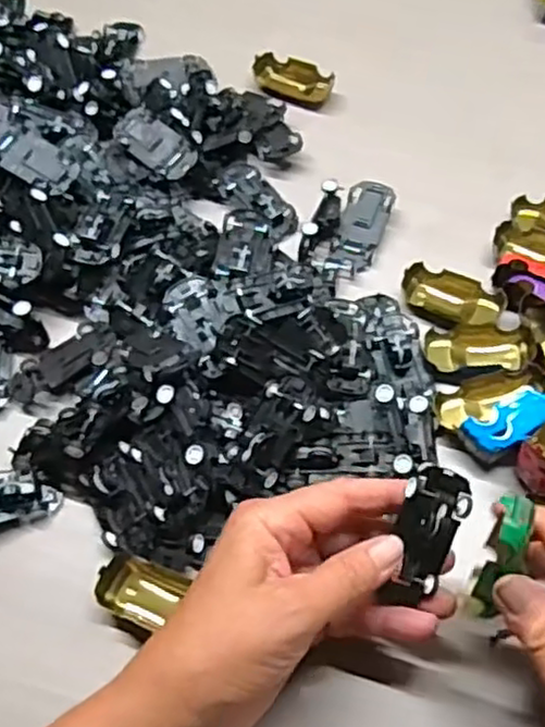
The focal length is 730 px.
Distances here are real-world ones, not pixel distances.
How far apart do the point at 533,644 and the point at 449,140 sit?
38.3cm

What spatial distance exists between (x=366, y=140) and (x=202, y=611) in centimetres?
37.4

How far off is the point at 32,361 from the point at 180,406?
115mm

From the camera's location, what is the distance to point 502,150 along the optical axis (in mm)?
525

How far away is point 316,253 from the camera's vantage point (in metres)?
0.480

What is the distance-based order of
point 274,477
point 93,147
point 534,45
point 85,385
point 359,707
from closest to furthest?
point 359,707 → point 274,477 → point 85,385 → point 93,147 → point 534,45

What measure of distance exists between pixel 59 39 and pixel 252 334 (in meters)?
0.277

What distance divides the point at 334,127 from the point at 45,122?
20.0cm

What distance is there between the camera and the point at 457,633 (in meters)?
0.350

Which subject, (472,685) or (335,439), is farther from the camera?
(335,439)

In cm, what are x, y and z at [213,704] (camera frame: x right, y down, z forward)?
(-2.2, 12.8, 27.5)

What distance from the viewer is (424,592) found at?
1.074ft

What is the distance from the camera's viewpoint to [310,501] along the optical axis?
12.59 inches

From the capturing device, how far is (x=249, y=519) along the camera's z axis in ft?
1.015

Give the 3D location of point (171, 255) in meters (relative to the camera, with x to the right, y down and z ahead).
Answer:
(-0.060, -0.066, 0.452)

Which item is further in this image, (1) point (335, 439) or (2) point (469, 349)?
(2) point (469, 349)

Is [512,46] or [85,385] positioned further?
[512,46]

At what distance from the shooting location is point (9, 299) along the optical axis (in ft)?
1.463

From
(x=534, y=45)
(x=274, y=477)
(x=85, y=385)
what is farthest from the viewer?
(x=534, y=45)

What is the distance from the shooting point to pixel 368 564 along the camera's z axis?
0.997 feet

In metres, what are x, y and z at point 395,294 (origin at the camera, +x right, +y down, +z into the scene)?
(0.079, -0.044, 0.456)

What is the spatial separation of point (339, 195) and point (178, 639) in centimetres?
30.9

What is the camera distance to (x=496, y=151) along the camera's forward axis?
1.725 ft
